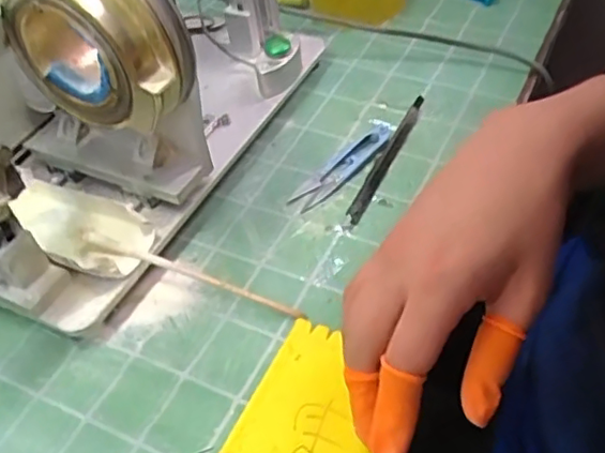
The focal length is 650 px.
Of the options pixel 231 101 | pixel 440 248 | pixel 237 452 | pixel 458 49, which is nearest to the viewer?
pixel 440 248

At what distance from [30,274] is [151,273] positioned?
0.247 ft

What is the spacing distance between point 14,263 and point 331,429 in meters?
0.221

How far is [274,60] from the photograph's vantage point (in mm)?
538

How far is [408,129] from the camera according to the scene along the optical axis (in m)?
0.529

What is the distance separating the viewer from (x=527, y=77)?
1.854 feet

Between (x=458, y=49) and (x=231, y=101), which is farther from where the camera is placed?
(x=458, y=49)

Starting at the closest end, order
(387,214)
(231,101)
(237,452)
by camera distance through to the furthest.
(237,452), (387,214), (231,101)

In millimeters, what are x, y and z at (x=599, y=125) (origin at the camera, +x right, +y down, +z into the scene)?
(152, -52, 327)

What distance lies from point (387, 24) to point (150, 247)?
14.01 inches

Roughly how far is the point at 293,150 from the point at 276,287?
0.140 metres

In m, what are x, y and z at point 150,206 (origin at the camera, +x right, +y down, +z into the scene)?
(-0.110, -0.015, 0.473)

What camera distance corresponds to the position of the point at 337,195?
49.1 centimetres

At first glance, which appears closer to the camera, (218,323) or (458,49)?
(218,323)

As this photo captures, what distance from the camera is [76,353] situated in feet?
1.367

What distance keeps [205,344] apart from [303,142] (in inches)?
7.92

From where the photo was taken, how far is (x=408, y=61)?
1.971ft

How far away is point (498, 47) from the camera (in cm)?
59.4

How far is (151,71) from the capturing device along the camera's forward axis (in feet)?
1.222

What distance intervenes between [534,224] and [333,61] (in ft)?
1.194

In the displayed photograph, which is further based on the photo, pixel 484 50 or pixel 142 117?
pixel 484 50

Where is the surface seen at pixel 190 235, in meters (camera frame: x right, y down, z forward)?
(-0.083, 0.006, 0.480)

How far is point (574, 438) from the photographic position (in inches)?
14.60
